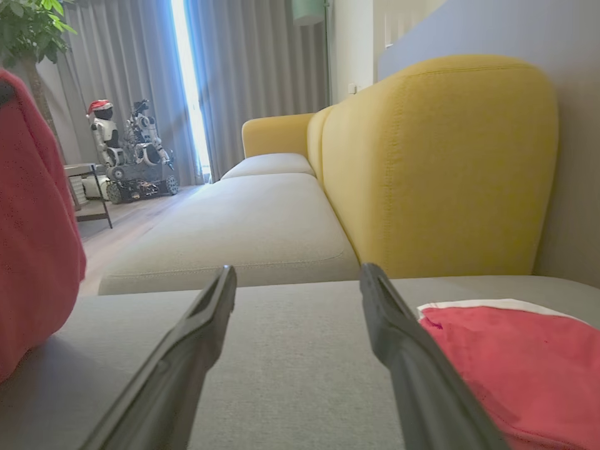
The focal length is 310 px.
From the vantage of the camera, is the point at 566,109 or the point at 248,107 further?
the point at 248,107

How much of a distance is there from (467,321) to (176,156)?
154.24 inches

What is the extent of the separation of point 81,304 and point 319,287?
1.109ft

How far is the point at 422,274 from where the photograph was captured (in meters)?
0.567

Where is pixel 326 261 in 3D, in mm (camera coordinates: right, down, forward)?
(54, 75, 630)

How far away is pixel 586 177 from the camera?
19.04 inches

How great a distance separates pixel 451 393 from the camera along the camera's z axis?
0.062 meters

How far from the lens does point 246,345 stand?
0.295 meters

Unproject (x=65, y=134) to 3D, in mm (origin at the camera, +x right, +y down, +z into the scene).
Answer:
(-2574, -1003, 3361)

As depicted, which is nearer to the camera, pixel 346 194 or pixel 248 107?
pixel 346 194

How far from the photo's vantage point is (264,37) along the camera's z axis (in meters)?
3.424

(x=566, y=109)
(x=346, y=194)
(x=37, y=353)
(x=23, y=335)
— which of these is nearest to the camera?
(x=23, y=335)

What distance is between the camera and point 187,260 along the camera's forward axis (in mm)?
627

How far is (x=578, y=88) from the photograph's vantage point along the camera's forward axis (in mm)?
495

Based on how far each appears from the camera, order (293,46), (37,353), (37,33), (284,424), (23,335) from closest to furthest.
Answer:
(284,424)
(23,335)
(37,353)
(37,33)
(293,46)

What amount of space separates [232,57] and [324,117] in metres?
2.341

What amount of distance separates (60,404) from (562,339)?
0.418 meters

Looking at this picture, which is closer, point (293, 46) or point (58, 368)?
point (58, 368)

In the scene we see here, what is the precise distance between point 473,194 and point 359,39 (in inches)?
70.85

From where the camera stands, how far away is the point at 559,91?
1.747ft

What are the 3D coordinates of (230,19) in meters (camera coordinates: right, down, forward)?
(-0.737, -2.165, 3.373)

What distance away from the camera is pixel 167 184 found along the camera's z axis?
326.6 centimetres

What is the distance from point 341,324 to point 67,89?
4.468m
